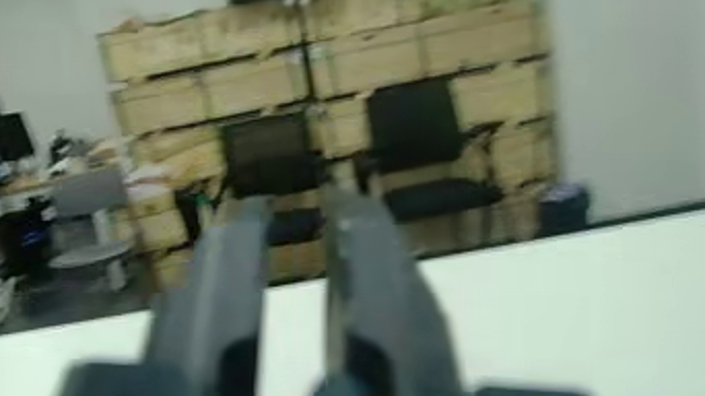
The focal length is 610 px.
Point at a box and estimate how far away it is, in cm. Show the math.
Pixel: (493, 34)
Edge pixels: (422, 49), (537, 26)
Size in pixels = √((537 − 422)² + (49 − 26)²) = 117 px
Actual size ≈ 55.3 cm
Depth = focal length × actual size / size in pixels = 610 × 55.3 / 117 = 288.3 cm
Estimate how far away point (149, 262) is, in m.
2.940
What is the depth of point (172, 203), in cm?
287.0
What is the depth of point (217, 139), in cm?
307.4
